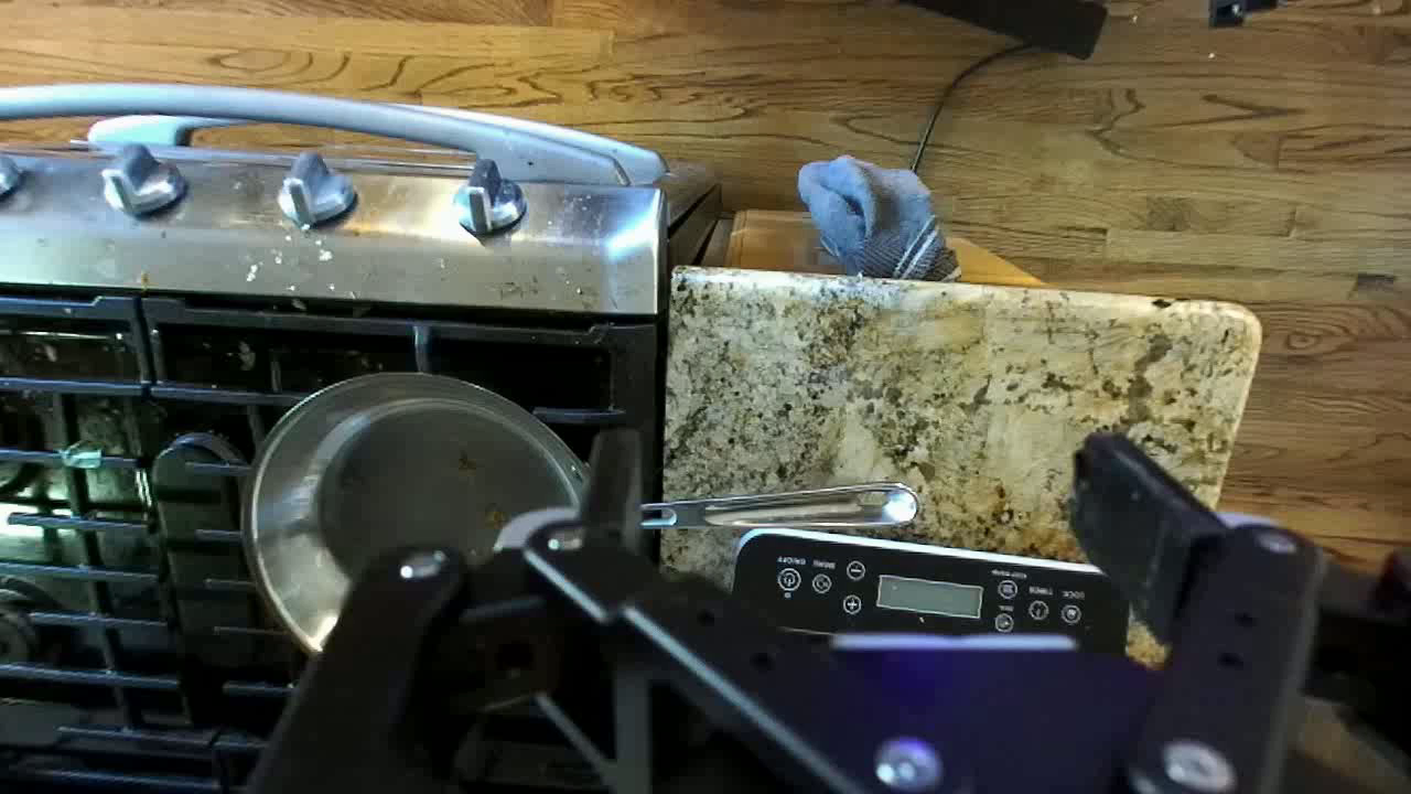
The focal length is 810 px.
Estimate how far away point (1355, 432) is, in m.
1.563
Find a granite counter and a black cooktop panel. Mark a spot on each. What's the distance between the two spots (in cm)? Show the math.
Granite counter: pixel (936, 374), depth ≈ 59.8 cm
Black cooktop panel: pixel (930, 596), depth ≈ 59.9 cm
Gap in the image plane ≈ 16.4 cm
Depth gap = 59.9 - 59.8 = 0.1 cm
Distance = sqrt(gap in the image plane^2 + depth gap^2) = sqrt(16.4^2 + 0.1^2) = 16.4 cm
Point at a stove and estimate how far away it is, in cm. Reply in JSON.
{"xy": [332, 254], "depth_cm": 55.3}
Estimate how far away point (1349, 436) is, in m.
1.565
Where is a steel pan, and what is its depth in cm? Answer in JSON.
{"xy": [413, 474], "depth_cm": 61.0}
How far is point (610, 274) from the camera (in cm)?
54.7
